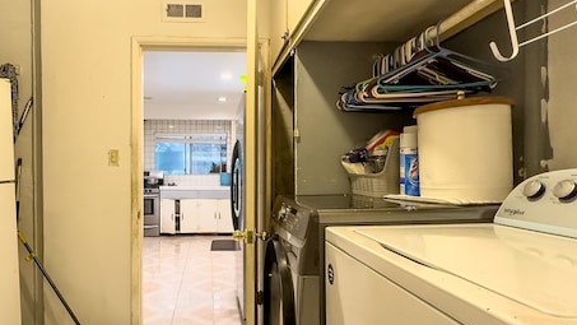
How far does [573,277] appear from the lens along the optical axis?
539mm

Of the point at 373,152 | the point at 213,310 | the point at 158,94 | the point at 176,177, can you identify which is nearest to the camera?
the point at 373,152

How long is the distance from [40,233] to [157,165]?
504 cm

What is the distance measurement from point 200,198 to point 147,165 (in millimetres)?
1624

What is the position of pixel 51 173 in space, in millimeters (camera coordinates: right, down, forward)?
(-1441, 70, 2194)

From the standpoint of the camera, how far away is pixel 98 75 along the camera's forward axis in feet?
7.36

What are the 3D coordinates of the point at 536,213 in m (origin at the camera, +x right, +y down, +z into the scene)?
(0.55, 0.11, 0.92)

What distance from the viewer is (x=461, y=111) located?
117 cm

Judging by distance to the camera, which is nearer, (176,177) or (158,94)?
(158,94)

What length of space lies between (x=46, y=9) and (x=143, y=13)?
57cm

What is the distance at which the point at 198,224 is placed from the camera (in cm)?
603

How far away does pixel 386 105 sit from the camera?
1.53 metres

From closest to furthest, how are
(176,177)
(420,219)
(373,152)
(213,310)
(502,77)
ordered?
(420,219) < (502,77) < (373,152) < (213,310) < (176,177)

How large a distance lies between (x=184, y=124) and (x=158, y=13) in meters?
5.08

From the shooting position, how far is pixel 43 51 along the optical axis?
7.14 feet

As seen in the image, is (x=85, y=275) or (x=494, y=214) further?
(x=85, y=275)

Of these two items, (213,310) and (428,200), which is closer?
(428,200)

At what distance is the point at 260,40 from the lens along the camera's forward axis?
2.39 metres

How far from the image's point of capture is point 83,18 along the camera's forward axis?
222 cm

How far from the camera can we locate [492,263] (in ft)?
2.00

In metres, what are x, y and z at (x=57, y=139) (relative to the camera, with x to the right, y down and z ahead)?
(-1.40, -0.14, 2.20)

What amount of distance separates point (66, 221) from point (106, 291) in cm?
49

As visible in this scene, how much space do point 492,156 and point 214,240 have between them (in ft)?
16.3
